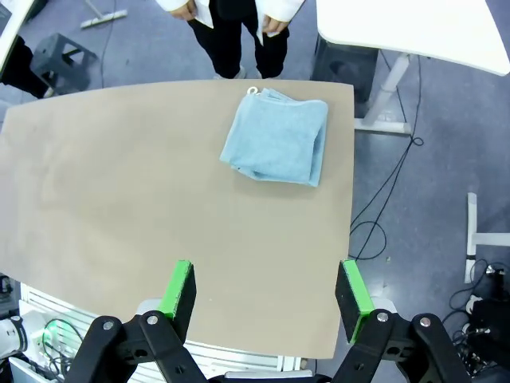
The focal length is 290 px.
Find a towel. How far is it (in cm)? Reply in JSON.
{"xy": [276, 135], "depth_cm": 58.1}
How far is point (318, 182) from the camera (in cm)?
57.8
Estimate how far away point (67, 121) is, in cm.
69.8
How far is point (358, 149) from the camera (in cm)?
144.8
